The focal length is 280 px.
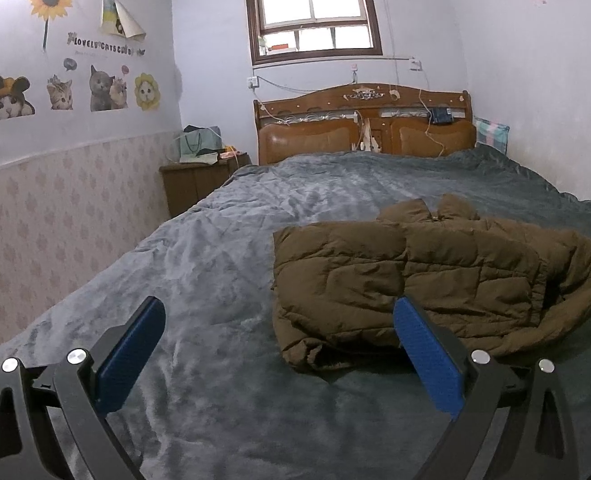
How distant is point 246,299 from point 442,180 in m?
1.21

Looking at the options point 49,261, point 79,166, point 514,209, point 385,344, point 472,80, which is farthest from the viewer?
point 472,80

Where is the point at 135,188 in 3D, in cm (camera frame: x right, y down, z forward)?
(-110.9, -34.8, 165.5)

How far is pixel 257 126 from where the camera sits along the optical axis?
208.7 cm

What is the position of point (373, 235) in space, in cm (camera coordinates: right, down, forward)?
(10.6, -0.5, 36.7)

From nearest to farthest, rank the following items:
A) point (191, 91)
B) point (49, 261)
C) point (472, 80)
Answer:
point (49, 261)
point (472, 80)
point (191, 91)

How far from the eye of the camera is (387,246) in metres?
0.36

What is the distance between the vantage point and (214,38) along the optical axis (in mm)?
1851

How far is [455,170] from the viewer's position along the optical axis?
1.45 meters

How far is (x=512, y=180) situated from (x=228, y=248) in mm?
1438

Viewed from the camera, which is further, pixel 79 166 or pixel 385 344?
pixel 79 166

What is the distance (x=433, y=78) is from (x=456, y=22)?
0.65m

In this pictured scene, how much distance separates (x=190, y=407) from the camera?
27.2 centimetres

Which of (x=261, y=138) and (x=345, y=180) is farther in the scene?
(x=261, y=138)

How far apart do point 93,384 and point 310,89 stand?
226.9cm

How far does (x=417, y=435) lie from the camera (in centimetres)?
23.0

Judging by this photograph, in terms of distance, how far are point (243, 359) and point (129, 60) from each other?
2085 mm

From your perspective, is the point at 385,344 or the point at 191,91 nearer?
the point at 385,344

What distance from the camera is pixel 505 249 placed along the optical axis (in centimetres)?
29.5

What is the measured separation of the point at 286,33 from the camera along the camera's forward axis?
186.4 centimetres

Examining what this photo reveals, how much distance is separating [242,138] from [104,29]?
145.8cm

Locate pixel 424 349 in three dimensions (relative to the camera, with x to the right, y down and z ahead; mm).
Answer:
(49, 42, 90)

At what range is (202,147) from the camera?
2085 mm
